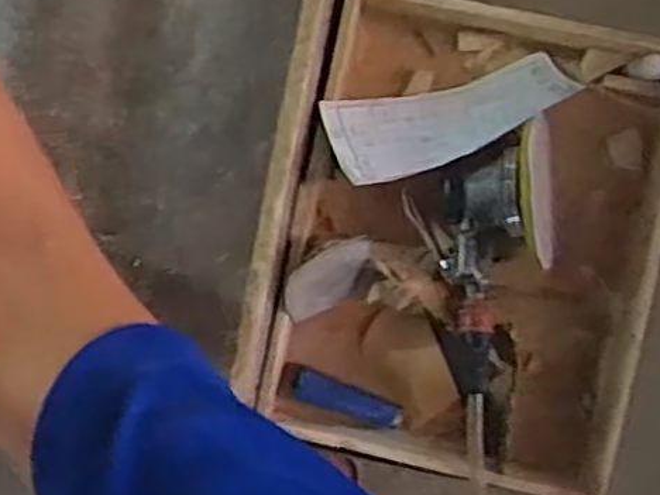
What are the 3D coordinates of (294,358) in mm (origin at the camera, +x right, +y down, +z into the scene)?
(-31, 97, 822)

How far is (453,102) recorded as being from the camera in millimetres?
745

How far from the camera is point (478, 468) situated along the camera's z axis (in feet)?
2.45

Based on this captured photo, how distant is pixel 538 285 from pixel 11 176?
536 mm

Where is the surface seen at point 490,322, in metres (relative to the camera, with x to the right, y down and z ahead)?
(0.128, 0.060, 0.757)

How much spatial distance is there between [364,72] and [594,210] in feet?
0.72

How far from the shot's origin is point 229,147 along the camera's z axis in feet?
2.41

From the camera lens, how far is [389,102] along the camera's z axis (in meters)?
0.75

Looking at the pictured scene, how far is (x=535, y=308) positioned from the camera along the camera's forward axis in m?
0.79

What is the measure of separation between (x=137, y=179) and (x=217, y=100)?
0.09 meters

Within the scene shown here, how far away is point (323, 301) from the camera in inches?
29.78

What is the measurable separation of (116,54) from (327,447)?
35.5cm

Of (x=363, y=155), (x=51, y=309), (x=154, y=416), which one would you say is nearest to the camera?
(x=154, y=416)

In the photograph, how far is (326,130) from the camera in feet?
2.40

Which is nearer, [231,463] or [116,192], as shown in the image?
[231,463]

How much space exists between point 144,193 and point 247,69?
12.9cm

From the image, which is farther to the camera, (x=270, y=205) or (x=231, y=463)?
(x=270, y=205)

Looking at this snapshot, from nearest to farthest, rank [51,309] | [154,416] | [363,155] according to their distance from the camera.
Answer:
[154,416] < [51,309] < [363,155]

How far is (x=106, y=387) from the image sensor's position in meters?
0.28

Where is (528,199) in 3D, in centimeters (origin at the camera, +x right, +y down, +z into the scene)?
(14.8, -3.6, 70.1)

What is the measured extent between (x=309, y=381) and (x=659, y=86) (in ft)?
1.23

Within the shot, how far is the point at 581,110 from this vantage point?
2.504 ft
